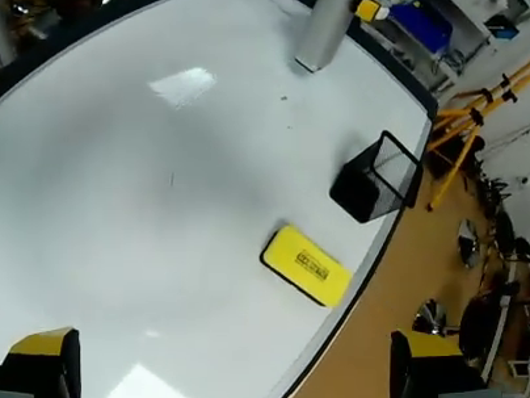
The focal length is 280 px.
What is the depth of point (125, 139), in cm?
32.4
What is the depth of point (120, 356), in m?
0.256
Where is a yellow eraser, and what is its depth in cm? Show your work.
Pixel: (290, 254)
Opposite edges: (294, 286), (321, 248)
Apparent span = sqrt((321 - 294)^2 + (286 - 248)^2) = 47 px
True span ≈ 5.4 cm
Distance = focal length * true span / apparent span = 280 * 5.4 / 47 = 32.2 cm
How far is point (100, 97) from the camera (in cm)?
33.2
